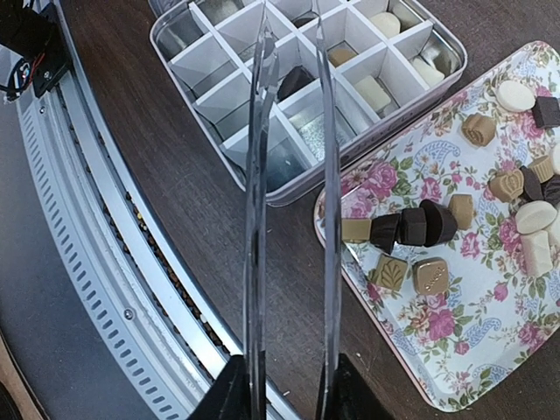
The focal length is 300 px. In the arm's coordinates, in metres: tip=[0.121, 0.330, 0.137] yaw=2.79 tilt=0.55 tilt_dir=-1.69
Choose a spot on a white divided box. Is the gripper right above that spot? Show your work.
White divided box: pixel (289, 188)
Where the gripper would land: (313, 299)
Offset right in the image ~ -0.008 m
Offset up in the image ~ 0.074 m
Image right, in the arm's axes = (cos(yaw), sin(yaw)) = (cos(2.79), sin(2.79)) = (-0.939, 0.344)
Image up, in the arm's axes = (-sin(yaw), cos(yaw)) = (-0.344, -0.939)
Move = offset right * image right + offset up * image up = -0.008 * (-0.939, 0.344) + 0.074 * (-0.344, -0.939) = (-0.018, -0.072) m
Goal = tip + move = (0.121, 0.330) + (-0.018, -0.072) = (0.103, 0.258) m
Distance to move = sqrt((-0.018)**2 + (-0.072)**2) = 0.074 m
Lined up (within 0.02 m)? 0.074 >= 0.02, so no
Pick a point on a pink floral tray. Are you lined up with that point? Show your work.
Pink floral tray: pixel (456, 332)
Where the gripper would land: (313, 299)
Offset right in the image ~ 0.115 m
Offset up in the image ~ -0.034 m
Image right, in the arm's axes = (cos(yaw), sin(yaw)) = (cos(2.79), sin(2.79)) = (-0.939, 0.344)
Image up, in the arm's axes = (-sin(yaw), cos(yaw)) = (-0.344, -0.939)
Move = offset right * image right + offset up * image up = 0.115 * (-0.939, 0.344) + (-0.034) * (-0.344, -0.939) = (-0.096, 0.071) m
Goal = tip + move = (0.121, 0.330) + (-0.096, 0.071) = (0.025, 0.401) m
Distance to move = sqrt((-0.096)**2 + 0.071**2) = 0.119 m
Lined up (within 0.02 m)? 0.119 >= 0.02, so no
